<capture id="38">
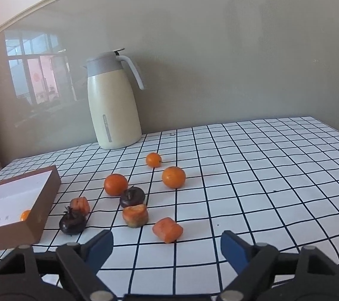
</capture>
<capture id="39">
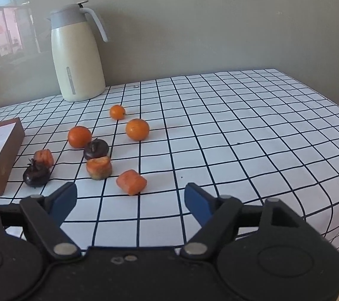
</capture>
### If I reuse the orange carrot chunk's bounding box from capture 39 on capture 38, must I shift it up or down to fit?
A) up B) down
B)

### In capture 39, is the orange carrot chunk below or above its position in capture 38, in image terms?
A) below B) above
B)

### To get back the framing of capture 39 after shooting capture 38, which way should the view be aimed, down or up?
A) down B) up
A)

